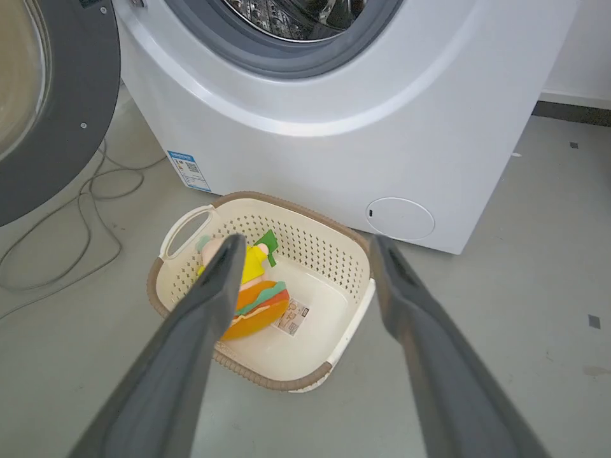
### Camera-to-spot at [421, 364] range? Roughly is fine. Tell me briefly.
Approximately 7cm.

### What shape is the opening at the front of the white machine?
The opening is round.

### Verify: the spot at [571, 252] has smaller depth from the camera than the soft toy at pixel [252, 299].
No.

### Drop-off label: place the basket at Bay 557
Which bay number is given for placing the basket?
Bay 557

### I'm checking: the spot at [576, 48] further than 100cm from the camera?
No.

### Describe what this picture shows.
A cream basket holding a few colorful toys sits on a grey floor in front of a white washing machine with its door open, with two dark gripper fingers in the foreground.

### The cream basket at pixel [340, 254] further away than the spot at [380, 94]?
Yes.

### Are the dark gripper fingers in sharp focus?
No, the gripper fingers look blurry.

